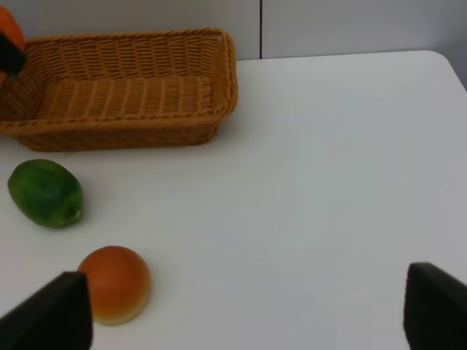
the green fruit at (46, 191) width (cm)	8.1
point-to-point distance the basket at (159, 89)–the green fruit at (46, 191) (cm)	25.5
distant one of the green fruit at (46, 191), the basket at (159, 89)	basket
